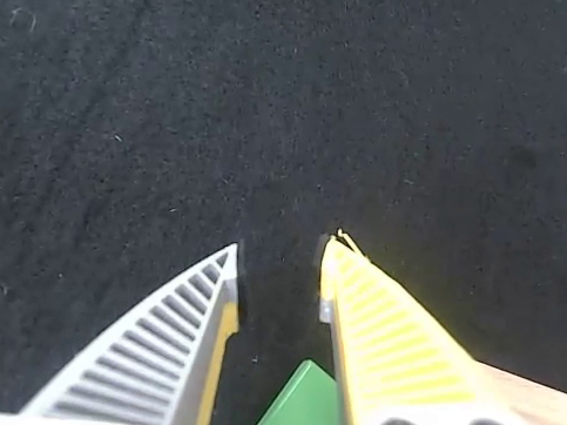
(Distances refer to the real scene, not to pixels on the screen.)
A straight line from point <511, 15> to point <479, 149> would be 7.1 cm long.
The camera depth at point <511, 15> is 23.5 cm.
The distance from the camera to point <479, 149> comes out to 21.1 cm.
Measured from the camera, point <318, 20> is 21.1 cm away.
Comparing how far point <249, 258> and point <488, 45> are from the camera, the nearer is point <249, 258>.
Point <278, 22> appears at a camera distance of 20.6 cm.
